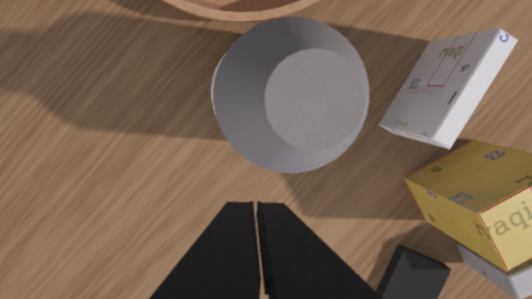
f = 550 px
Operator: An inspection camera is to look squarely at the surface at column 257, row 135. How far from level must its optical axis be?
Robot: 30 degrees
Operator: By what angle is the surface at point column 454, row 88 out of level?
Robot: 90 degrees
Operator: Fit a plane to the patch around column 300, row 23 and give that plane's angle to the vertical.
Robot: 30 degrees
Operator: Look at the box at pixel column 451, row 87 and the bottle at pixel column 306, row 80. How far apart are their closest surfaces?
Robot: 4 cm
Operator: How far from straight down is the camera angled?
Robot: 10 degrees
